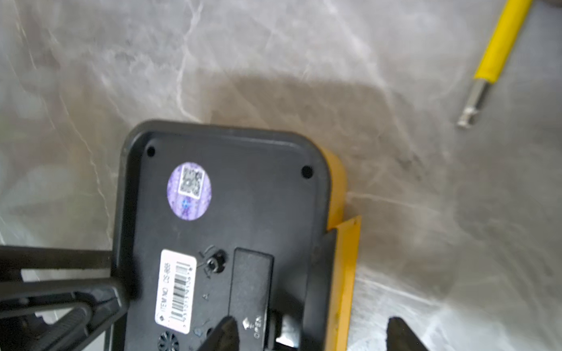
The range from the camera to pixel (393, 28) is 125 mm.
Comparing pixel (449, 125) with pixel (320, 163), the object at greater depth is pixel (449, 125).
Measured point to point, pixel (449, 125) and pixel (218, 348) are 121 mm apart.
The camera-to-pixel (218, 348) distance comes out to 80 mm.
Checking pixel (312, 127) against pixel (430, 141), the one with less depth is pixel (430, 141).
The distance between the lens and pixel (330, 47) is 137 mm.
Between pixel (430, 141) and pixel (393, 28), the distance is 54 mm.
